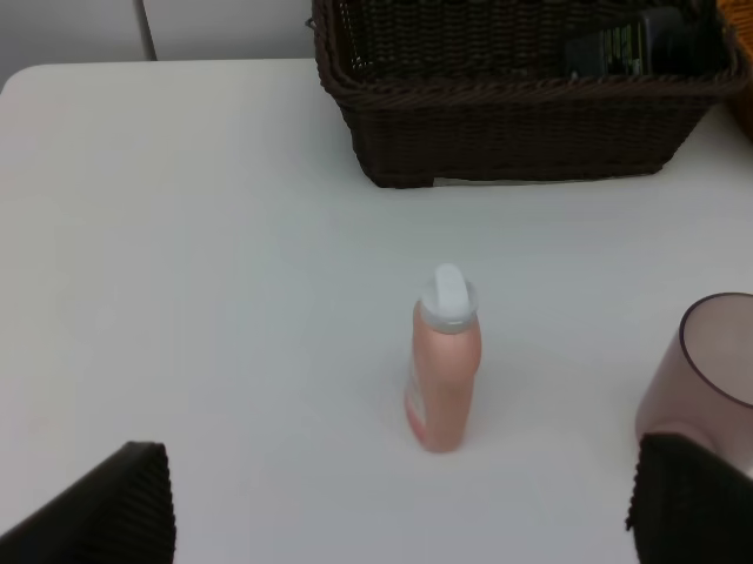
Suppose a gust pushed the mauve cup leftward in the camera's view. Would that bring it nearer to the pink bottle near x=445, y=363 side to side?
yes
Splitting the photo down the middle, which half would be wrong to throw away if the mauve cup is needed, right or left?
right
